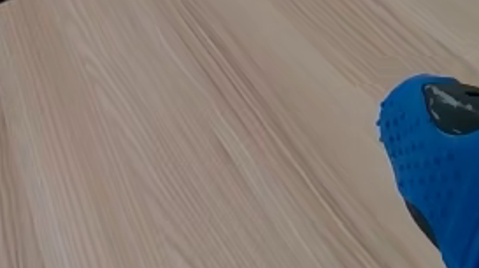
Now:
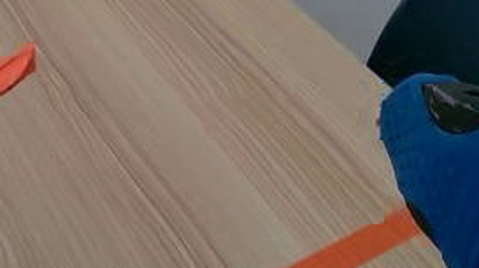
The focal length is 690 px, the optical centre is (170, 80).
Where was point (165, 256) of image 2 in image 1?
out of view
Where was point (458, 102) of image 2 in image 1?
on the gripper
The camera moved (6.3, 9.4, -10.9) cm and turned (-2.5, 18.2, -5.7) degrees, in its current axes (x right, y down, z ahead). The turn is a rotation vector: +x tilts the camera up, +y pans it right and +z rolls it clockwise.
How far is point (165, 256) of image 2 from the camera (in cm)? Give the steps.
Same point in image 1: out of view, so can't triangulate
Depth: about 39.3 cm
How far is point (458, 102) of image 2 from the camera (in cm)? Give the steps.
Same point in image 1: it moves with the camera, so can't triangulate
Depth: about 9.6 cm
